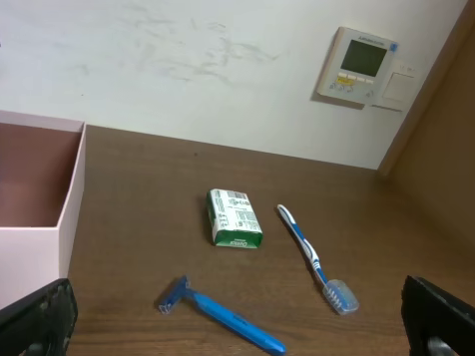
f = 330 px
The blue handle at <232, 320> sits 20.9 cm from the gripper's fingertips.
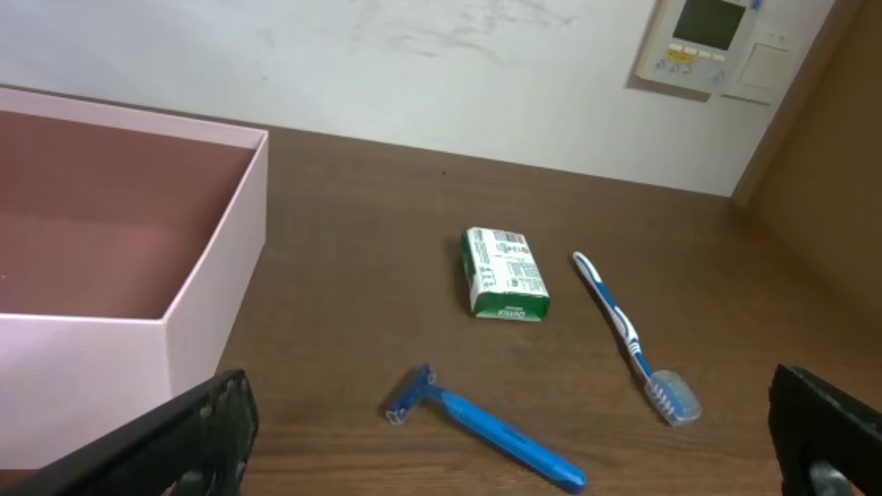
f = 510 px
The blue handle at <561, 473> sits 21.2 cm from the gripper's fingertips.
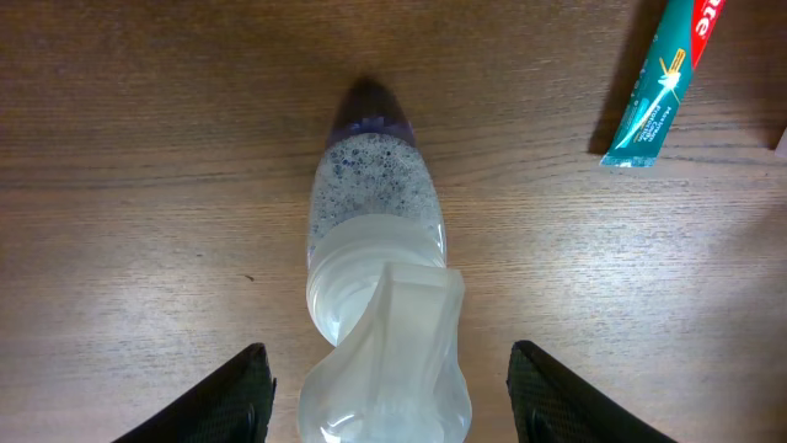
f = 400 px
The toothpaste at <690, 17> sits 20.7 cm from the gripper's fingertips.
